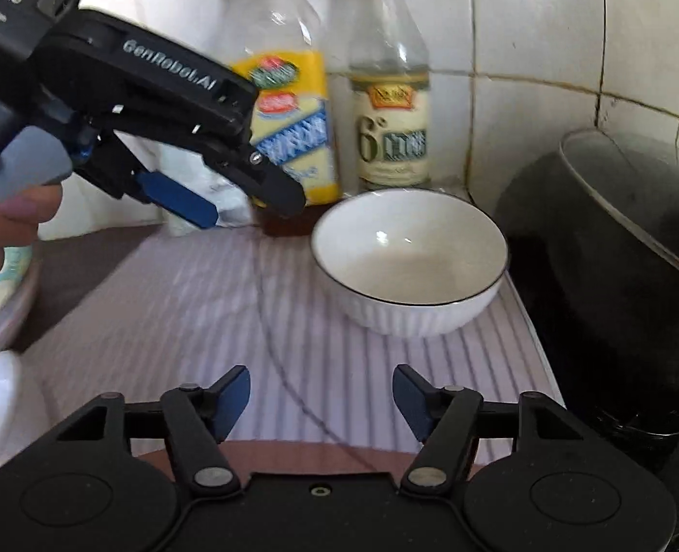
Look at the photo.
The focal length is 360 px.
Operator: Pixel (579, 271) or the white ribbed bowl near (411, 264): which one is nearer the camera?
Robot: Pixel (579, 271).
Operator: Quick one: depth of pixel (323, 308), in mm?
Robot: 251 millimetres.
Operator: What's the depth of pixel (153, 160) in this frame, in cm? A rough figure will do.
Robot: 33 centimetres.
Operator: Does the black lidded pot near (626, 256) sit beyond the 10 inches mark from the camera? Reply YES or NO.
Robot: NO.
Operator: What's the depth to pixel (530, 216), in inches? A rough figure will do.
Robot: 15 inches.
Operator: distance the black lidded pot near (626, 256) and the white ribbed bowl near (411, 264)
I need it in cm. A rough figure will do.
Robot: 15 centimetres.
